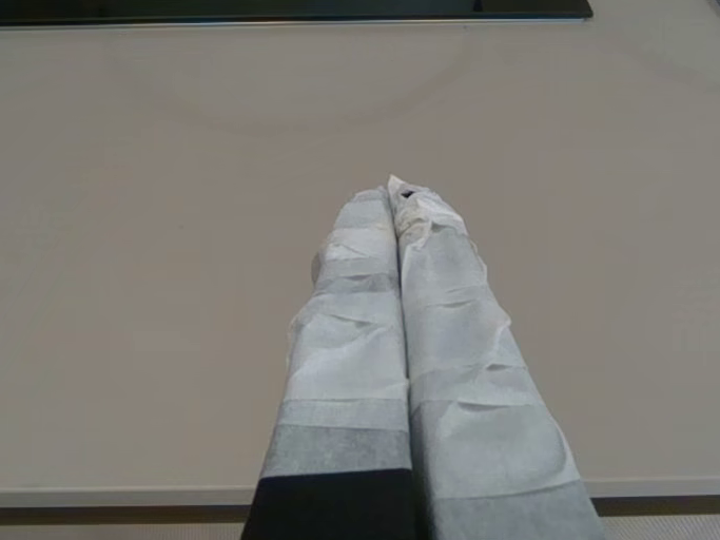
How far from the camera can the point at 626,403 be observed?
0.232m

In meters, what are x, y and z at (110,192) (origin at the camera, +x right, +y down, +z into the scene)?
(-0.106, -0.033, 0.283)

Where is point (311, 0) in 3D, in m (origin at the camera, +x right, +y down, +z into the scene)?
(-0.027, -0.148, 0.368)

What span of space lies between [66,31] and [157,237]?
0.523 feet

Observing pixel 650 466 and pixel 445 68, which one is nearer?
pixel 650 466

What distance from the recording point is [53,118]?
311 mm

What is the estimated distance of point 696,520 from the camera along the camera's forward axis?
0.215 metres

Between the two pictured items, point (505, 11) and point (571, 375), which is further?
point (505, 11)

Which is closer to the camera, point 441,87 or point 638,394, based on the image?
point 638,394

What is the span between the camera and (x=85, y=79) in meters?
0.328

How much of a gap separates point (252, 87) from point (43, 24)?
12.9 cm

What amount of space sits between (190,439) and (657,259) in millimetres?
187

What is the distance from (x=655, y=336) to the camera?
0.248 meters

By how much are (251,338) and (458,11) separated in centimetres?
22.3

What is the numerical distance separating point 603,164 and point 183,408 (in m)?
0.203

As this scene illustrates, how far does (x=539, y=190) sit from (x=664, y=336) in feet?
0.257

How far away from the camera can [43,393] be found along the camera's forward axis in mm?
228

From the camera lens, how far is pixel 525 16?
1.186 ft

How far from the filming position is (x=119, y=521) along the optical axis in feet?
0.683

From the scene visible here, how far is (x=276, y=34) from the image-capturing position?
1.148ft

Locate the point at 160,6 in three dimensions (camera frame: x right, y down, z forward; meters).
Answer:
(-0.109, -0.144, 0.363)
